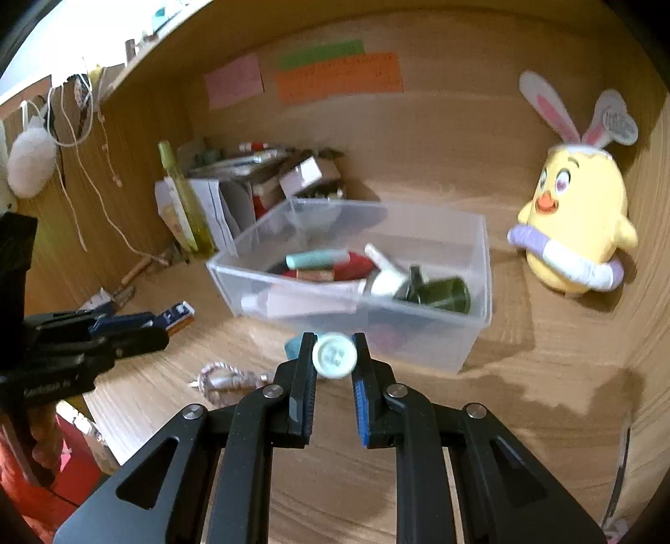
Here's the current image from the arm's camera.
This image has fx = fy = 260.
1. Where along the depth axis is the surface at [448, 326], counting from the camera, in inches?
6.3 inches
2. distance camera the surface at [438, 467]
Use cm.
4.5 centimeters
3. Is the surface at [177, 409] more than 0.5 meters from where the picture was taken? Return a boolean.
false
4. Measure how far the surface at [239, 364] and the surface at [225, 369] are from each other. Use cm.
1.6 centimeters
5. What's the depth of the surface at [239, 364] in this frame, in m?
0.239 meters
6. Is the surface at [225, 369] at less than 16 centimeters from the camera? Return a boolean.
false
